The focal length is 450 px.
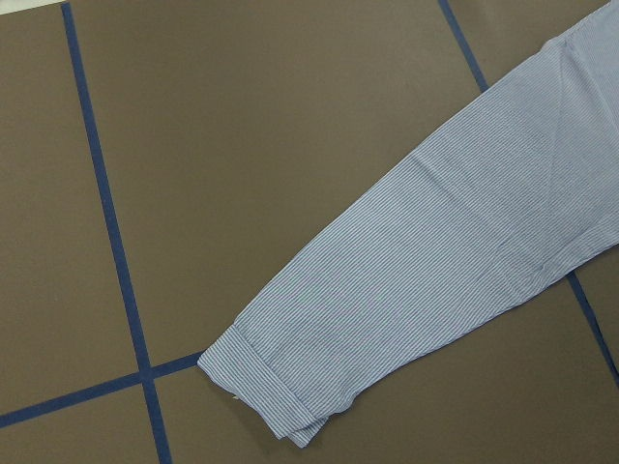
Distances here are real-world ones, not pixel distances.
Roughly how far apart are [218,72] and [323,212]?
18.3 cm

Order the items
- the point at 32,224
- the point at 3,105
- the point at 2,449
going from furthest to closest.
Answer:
the point at 3,105, the point at 32,224, the point at 2,449

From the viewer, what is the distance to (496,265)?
426mm

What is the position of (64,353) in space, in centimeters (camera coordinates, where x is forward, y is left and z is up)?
(38.1, 20.8, -10.1)

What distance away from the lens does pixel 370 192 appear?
0.437 metres

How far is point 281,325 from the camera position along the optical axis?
39.6 cm

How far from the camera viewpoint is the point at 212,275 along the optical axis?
16.01 inches

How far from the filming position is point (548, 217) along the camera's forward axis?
0.442 meters

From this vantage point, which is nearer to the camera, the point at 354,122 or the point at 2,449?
the point at 2,449

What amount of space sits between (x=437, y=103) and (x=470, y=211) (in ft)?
0.394

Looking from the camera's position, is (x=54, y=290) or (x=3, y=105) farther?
(x=3, y=105)

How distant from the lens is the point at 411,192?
1.440ft

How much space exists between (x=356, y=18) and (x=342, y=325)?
12.99 inches

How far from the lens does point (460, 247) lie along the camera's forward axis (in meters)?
0.428

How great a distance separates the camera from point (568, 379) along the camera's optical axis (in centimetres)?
40.3

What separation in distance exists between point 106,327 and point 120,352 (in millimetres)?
25

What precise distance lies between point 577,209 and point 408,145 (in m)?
0.179

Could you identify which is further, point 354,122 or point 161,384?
point 354,122

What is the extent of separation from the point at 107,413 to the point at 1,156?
0.260 meters

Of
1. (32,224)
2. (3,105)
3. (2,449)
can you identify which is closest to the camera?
(2,449)

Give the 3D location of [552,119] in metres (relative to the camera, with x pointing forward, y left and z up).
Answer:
(0.471, -0.255, 0.121)

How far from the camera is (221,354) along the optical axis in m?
0.386

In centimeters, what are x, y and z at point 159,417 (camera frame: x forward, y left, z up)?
(37.3, 12.5, -15.1)
